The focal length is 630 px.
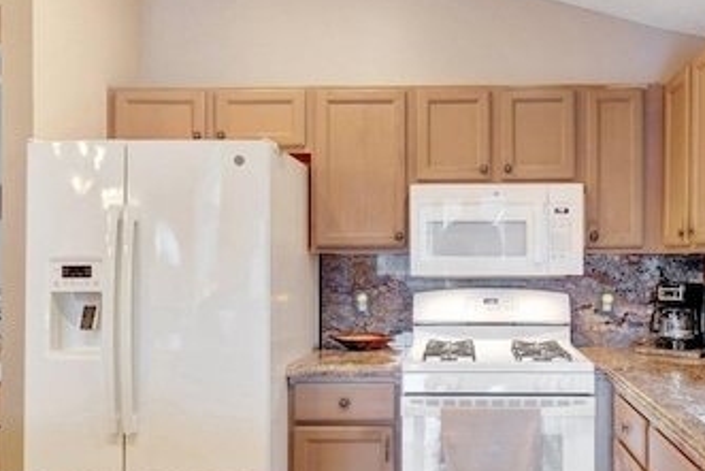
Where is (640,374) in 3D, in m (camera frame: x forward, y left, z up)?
(2.14, -1.05, -0.51)

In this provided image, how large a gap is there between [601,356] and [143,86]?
2.55 m

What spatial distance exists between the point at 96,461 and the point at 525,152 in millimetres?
2071

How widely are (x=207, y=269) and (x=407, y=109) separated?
3.74 feet

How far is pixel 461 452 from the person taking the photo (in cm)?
231

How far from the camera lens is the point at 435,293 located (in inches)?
118

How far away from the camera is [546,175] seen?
2710mm

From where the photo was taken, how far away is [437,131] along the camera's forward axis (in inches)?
111

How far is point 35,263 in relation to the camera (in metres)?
2.44

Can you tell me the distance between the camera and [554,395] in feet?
7.45

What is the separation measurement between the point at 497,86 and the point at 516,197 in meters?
0.55

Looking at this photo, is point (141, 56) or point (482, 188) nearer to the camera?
point (482, 188)

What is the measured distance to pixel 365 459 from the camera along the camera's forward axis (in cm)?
249

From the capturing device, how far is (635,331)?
2.86 meters

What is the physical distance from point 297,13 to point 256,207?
51.5 inches

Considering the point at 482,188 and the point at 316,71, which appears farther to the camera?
the point at 316,71

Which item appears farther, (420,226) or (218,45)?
(218,45)

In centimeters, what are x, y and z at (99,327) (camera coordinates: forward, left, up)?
(245, 89, -34)

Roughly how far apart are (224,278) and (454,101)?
127cm

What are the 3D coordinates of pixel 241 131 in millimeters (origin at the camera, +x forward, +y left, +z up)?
(2992, 476, 470)

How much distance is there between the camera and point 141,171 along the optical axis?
238cm
